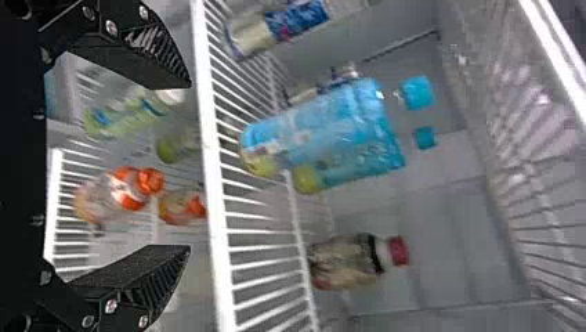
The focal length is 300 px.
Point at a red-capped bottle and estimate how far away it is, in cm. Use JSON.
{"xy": [355, 262], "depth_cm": 37.7}
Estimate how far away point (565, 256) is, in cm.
29.2
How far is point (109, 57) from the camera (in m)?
0.13
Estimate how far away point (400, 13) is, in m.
0.50
